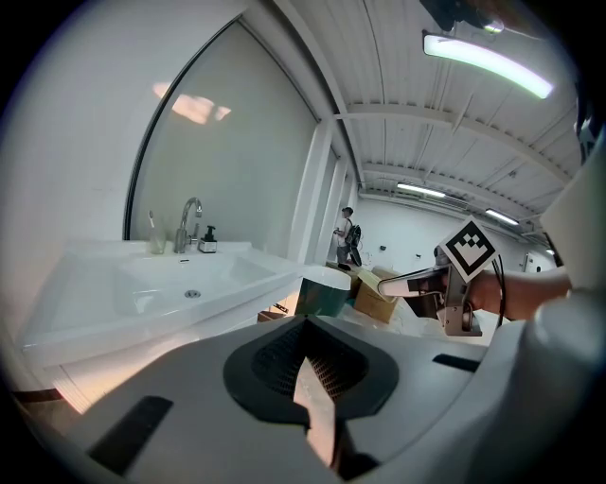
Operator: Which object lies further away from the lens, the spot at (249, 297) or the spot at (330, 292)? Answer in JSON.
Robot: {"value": "spot at (330, 292)"}
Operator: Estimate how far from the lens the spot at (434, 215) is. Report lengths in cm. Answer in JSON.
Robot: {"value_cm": 340}
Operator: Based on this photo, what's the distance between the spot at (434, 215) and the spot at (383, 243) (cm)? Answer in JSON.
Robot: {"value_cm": 187}
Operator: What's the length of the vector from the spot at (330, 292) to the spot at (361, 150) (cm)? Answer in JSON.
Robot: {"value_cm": 306}
